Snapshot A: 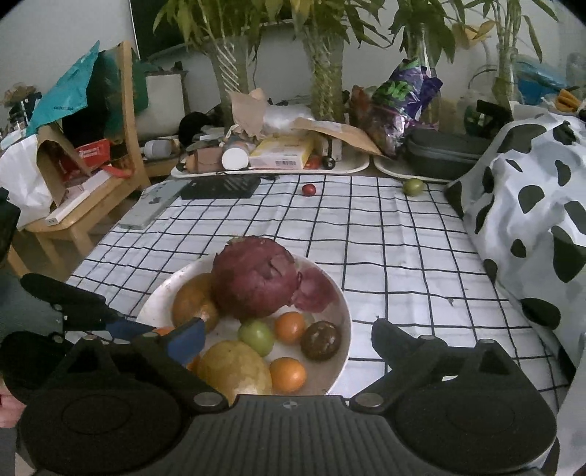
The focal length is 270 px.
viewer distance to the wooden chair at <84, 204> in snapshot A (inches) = 25.6
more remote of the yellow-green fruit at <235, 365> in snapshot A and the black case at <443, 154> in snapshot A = black case
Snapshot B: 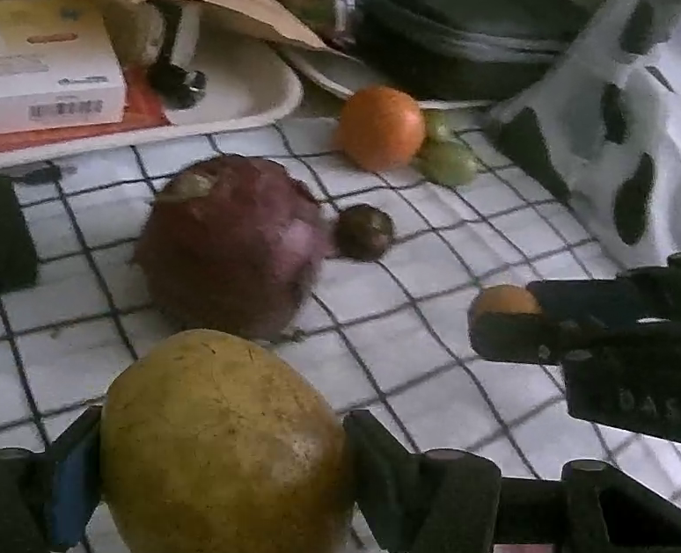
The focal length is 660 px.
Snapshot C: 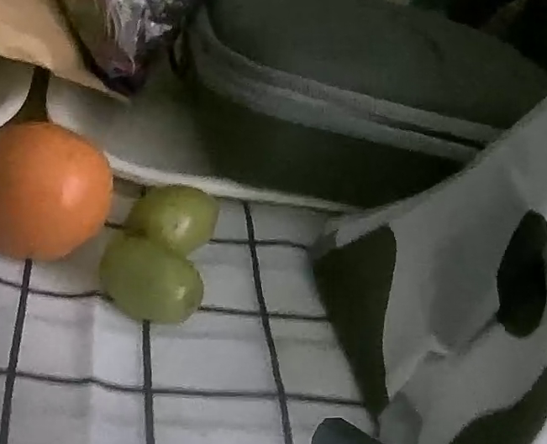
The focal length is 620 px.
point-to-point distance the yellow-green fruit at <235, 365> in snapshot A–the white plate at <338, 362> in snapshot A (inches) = 3.0
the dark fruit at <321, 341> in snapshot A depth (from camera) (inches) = 8.2
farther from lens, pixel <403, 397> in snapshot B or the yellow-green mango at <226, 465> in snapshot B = pixel <403, 397> in snapshot B
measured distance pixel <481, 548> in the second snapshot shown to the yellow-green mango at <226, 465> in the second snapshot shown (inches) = 2.0
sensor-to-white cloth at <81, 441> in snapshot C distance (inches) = 7.0
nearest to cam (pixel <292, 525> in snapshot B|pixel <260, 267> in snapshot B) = pixel <292, 525> in snapshot B
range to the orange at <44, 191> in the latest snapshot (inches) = 8.1
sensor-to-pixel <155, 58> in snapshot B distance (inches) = 15.4
